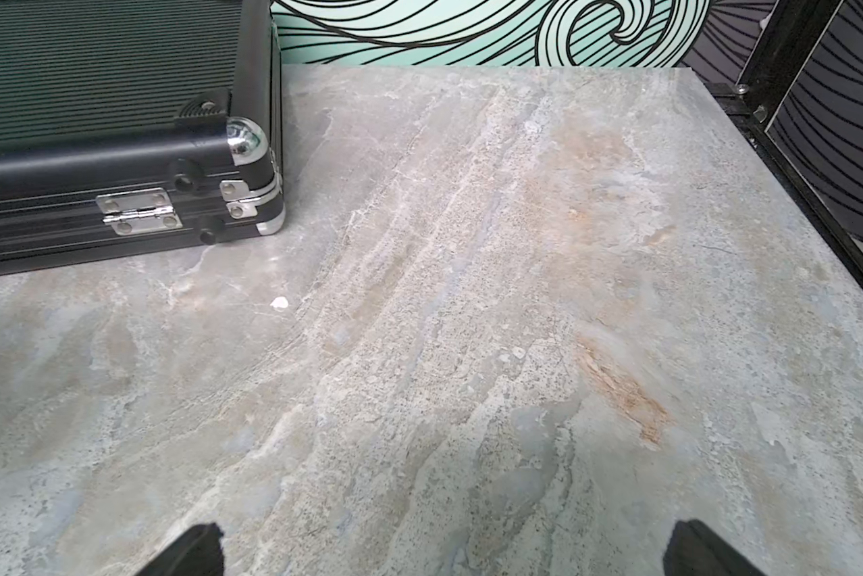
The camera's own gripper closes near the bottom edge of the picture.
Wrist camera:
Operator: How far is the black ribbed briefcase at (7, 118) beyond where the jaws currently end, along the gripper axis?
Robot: roughly 0.167 meters
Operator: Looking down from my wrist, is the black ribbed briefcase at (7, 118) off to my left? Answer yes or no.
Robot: yes
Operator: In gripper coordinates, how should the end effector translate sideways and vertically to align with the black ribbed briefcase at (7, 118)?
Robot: 0.210 meters left, 0.058 meters up
